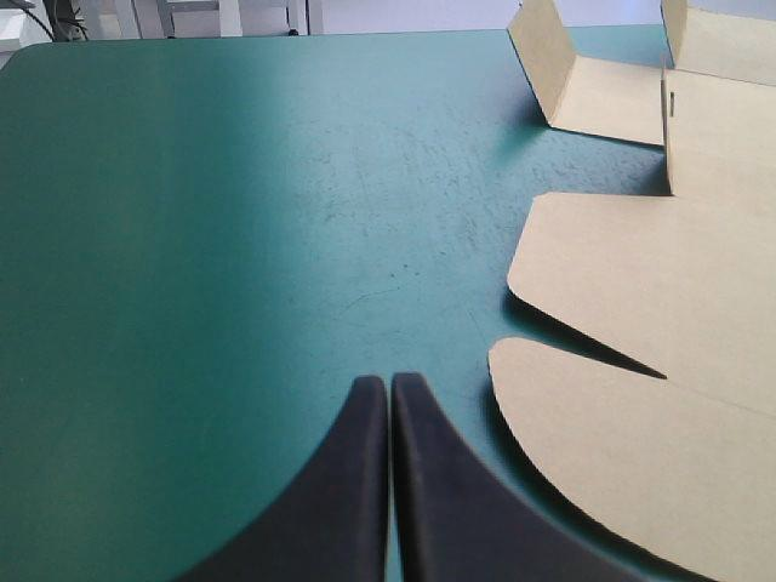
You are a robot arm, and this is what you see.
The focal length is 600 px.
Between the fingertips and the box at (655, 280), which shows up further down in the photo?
In the photo, the fingertips appear further down.

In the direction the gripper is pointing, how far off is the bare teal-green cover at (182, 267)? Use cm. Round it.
The bare teal-green cover at (182, 267): 28 cm.

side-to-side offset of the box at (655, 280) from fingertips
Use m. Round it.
Probably 0.18 m to the right.

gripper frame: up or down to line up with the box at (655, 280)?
To aim directly at the box at (655, 280), the end effector must shift, in its own frame, down.

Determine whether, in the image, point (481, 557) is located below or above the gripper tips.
Point (481, 557) appears below the gripper tips in the image.

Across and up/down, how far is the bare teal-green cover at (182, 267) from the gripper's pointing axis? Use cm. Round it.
It's 14 cm to the left and 8 cm down in the gripper's frame.

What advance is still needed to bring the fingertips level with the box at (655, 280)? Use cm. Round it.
27 cm or so.

